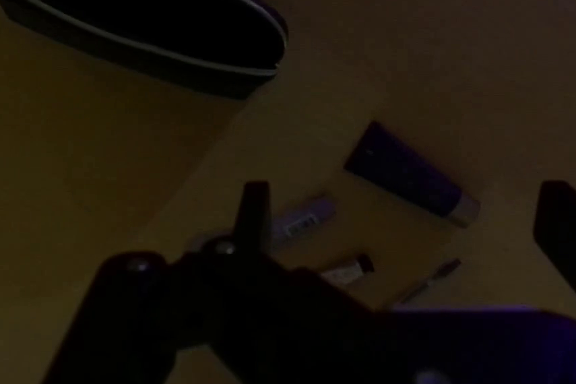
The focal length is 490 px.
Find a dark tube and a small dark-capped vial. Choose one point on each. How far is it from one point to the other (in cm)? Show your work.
Dark tube: pixel (402, 169), depth ≈ 41.5 cm
Small dark-capped vial: pixel (347, 271), depth ≈ 43.1 cm
Difference in the image plane ≈ 10.0 cm
Depth difference = 43.1 − 41.5 = 1.6 cm
Straight-line distance = √(difference in the image plane² + depth difference²) = √(10.0² + 1.6²) = 10.1 cm
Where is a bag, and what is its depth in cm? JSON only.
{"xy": [116, 47], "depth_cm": 26.8}
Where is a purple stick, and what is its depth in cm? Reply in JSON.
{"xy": [302, 222], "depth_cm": 41.1}
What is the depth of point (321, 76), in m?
0.396
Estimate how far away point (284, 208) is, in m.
0.415
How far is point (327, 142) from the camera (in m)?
0.408
